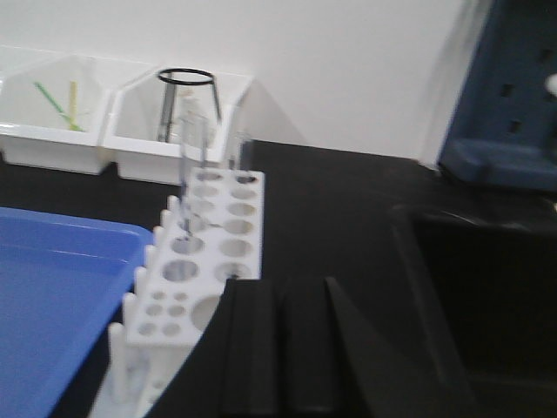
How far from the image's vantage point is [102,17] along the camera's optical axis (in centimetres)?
71.4

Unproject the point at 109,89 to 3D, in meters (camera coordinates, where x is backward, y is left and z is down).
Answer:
(-0.578, 0.228, -0.144)

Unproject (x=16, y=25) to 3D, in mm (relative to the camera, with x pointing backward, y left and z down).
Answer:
(-732, 447, -291)

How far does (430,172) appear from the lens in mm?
729

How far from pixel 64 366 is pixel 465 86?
0.670 m

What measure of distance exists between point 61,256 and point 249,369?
415 millimetres

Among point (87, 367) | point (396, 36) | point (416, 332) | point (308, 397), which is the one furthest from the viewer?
point (396, 36)

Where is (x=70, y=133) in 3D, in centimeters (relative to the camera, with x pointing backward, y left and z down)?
(-56.1, 27.2, -8.1)

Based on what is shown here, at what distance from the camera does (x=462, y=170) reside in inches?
26.56

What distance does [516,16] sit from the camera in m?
0.633

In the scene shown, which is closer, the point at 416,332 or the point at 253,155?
the point at 416,332

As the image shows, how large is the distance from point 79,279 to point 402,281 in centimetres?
32.6

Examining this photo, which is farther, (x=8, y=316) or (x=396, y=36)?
(x=396, y=36)

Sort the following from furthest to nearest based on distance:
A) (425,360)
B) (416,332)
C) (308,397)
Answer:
(416,332)
(425,360)
(308,397)

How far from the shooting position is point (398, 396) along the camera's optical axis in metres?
0.067

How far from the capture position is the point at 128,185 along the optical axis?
589 mm

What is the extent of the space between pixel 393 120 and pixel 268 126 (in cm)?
22.2

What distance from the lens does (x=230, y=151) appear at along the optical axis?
23.92 inches

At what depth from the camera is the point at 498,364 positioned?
2.233 feet

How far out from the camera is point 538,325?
25.53 inches

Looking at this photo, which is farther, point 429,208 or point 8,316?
point 429,208

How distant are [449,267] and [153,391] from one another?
0.464 meters

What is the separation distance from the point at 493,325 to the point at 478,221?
17.4cm
